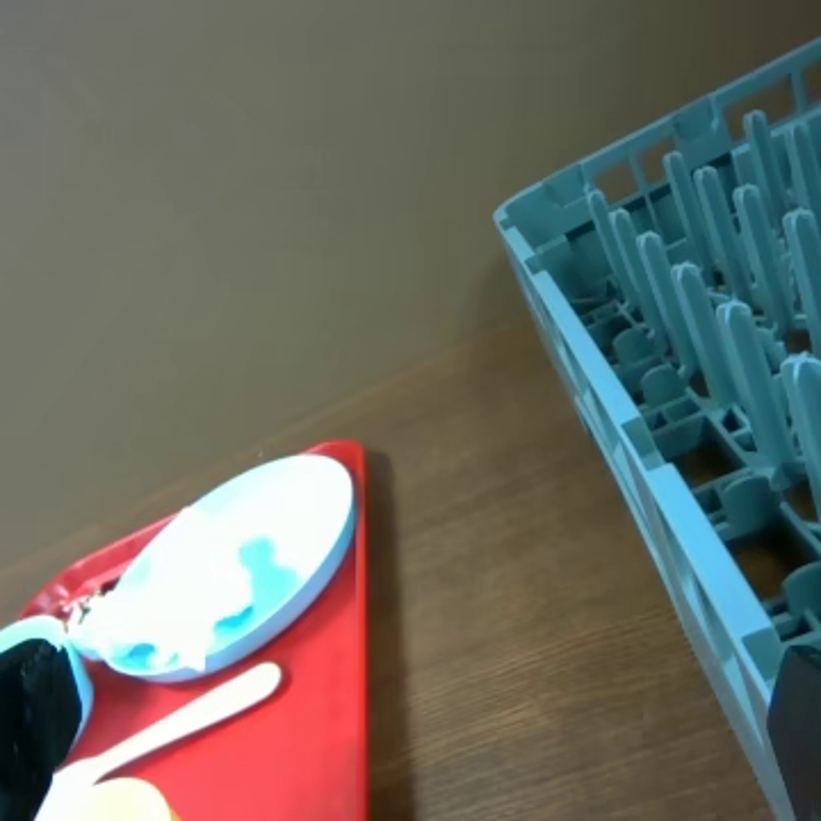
Please estimate the fingertips' distance from the red tray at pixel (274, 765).
Approximately 27.6 cm.
